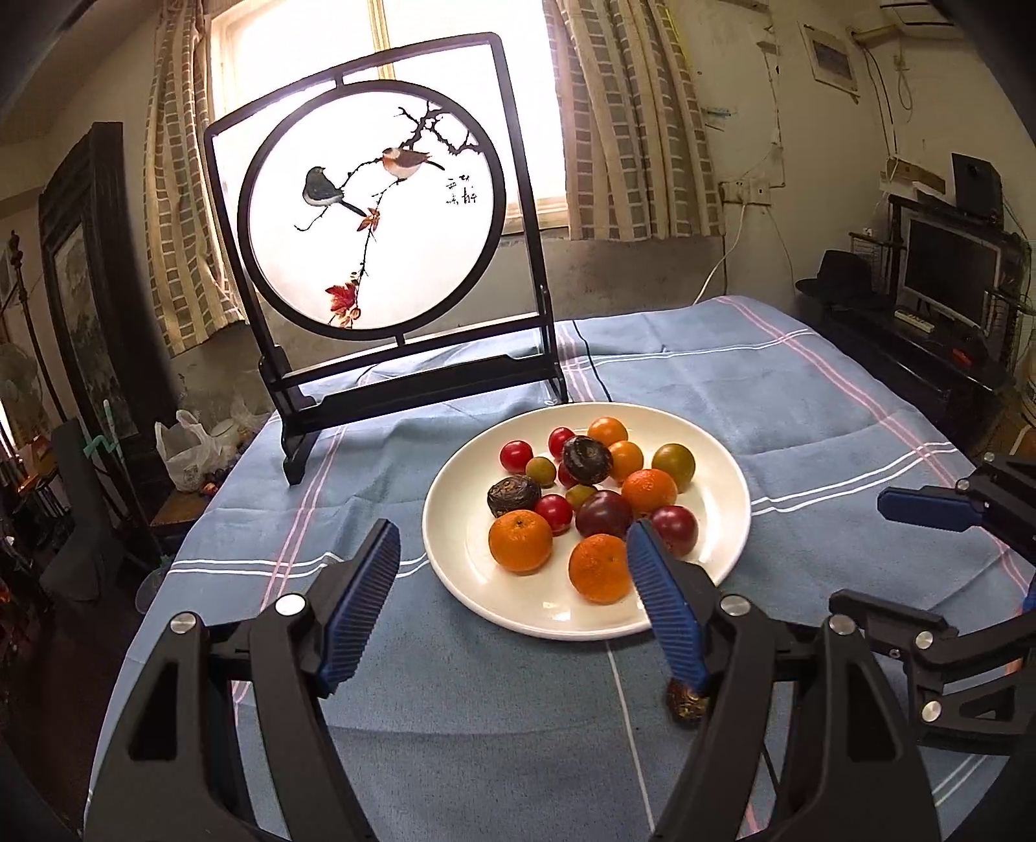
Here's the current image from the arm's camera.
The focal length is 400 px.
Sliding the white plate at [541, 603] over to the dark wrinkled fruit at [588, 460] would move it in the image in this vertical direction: up.
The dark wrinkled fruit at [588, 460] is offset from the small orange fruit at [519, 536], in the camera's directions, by 0.053 m right, 0.048 m up and 0.041 m forward.
